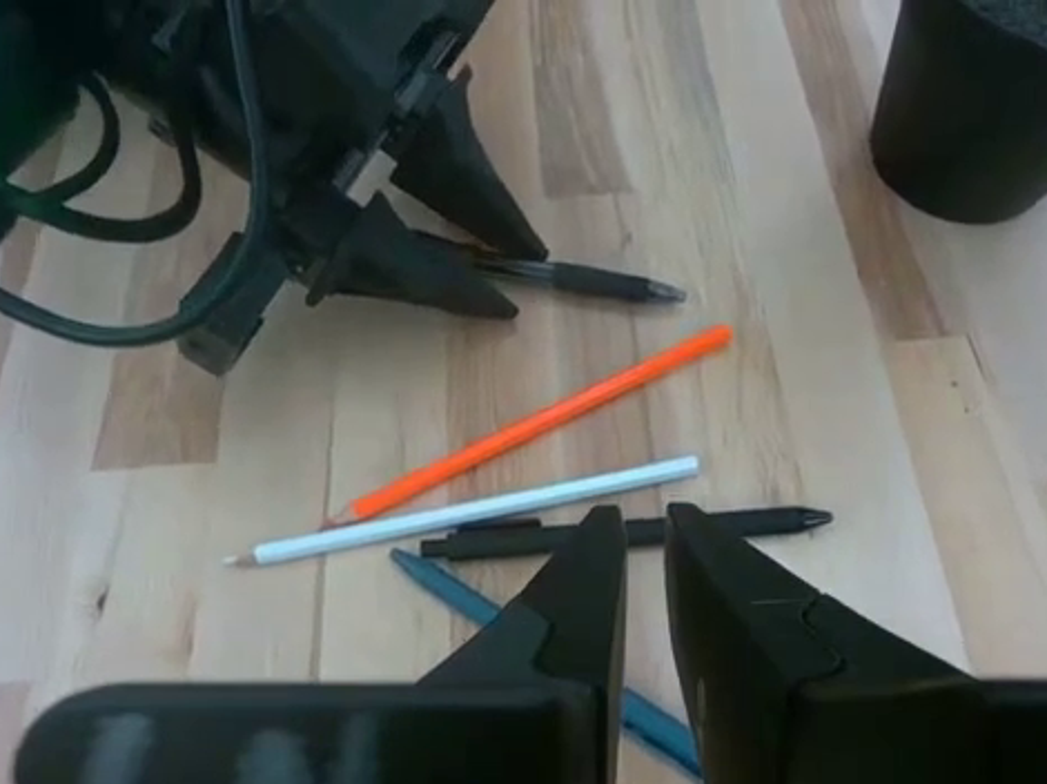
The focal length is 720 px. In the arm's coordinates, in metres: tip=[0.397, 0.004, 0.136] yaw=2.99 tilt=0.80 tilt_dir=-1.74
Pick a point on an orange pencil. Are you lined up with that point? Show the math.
Orange pencil: at (713, 337)
Spot straight below the gripper: (596, 648)
Error right in the picture ≈ 0.048 m
Error up in the picture ≈ 0.120 m
Picture right, in the arm's axes = (cos(yaw), sin(yaw)) = (cos(2.99), sin(2.99)) = (-0.989, 0.151)
Picture up, in the arm's axes = (-sin(yaw), cos(yaw)) = (-0.151, -0.989)
Move = error right × picture right + error up × picture up = 0.048 × (-0.989, 0.151) + 0.120 × (-0.151, -0.989) = (-0.066, -0.111) m
Target = tip + move = (0.397, 0.004) + (-0.066, -0.111) = (0.331, -0.107) m
Length of the move = √((-0.066)² + (-0.111)²) = 0.129 m
Lined up (within 0.02 m)? 0.129 ≥ 0.02, so no
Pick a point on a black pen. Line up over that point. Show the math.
Black pen: at (486, 542)
Spot straight below the gripper: (596, 648)
Error right in the picture ≈ -0.039 m
Error up in the picture ≈ 0.035 m
Picture right, in the arm's axes = (cos(yaw), sin(yaw)) = (cos(2.99), sin(2.99)) = (-0.989, 0.151)
Picture up, in the arm's axes = (-sin(yaw), cos(yaw)) = (-0.151, -0.989)
Move = error right × picture right + error up × picture up = -0.039 × (-0.989, 0.151) + 0.035 × (-0.151, -0.989) = (0.033, -0.041) m
Target = tip + move = (0.397, 0.004) + (0.033, -0.041) = (0.430, -0.037) m
Length of the move = √(0.033² + (-0.041)²) = 0.053 m
Lined up before the move (within 0.02 m)? 0.053 ≥ 0.02, so no
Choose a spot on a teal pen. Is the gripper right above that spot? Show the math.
Teal pen: at (649, 722)
Spot straight below the gripper: (596, 648)
Error right in the picture ≈ 0.017 m
Error up in the picture ≈ -0.024 m
Picture right, in the arm's axes = (cos(yaw), sin(yaw)) = (cos(2.99), sin(2.99)) = (-0.989, 0.151)
Picture up, in the arm's axes = (-sin(yaw), cos(yaw)) = (-0.151, -0.989)
Move = error right × picture right + error up × picture up = 0.017 × (-0.989, 0.151) + (-0.024) × (-0.151, -0.989) = (-0.013, 0.026) m
Target = tip + move = (0.397, 0.004) + (-0.013, 0.026) = (0.384, 0.030) m
Length of the move = √((-0.013)² + 0.026²) = 0.029 m
Lined up (within 0.02 m)? 0.029 ≥ 0.02, so no
